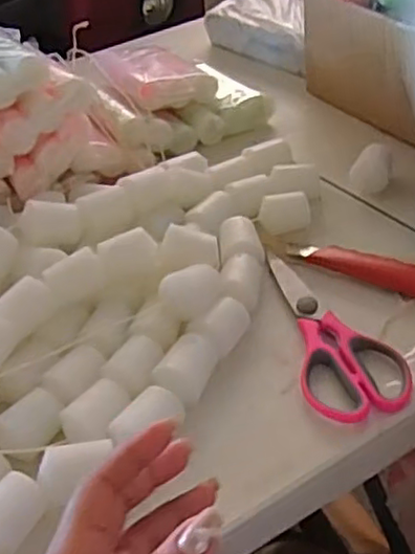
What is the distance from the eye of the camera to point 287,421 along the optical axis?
18.72 inches

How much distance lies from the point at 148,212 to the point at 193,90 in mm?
219

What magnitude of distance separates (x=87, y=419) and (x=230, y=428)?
0.325ft

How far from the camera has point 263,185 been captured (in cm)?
65.8

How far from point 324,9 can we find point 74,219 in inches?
15.06

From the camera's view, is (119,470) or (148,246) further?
(148,246)

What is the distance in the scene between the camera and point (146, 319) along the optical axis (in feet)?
1.751

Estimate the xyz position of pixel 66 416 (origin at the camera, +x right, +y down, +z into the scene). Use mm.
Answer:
(-98, 97, 473)

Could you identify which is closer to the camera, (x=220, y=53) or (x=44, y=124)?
(x=44, y=124)

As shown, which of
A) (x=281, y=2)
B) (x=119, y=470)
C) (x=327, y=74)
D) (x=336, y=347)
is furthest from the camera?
(x=281, y=2)

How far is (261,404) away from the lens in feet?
1.598

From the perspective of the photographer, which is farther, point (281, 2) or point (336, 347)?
point (281, 2)

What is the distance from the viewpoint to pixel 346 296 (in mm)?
560

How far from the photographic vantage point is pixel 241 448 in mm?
458

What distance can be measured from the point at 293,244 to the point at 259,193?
7.0 cm

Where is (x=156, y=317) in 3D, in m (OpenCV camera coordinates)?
(-0.040, 0.032, 0.531)

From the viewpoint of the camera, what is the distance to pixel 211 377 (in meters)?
0.502

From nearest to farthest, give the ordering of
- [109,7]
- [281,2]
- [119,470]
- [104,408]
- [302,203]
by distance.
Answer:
[119,470] → [104,408] → [302,203] → [281,2] → [109,7]

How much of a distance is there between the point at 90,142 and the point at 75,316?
226 millimetres

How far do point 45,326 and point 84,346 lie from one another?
0.048 meters

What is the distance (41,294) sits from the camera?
0.542m

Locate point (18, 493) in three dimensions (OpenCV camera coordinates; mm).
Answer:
(-119, 137, 428)

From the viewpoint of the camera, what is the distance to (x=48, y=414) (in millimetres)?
480
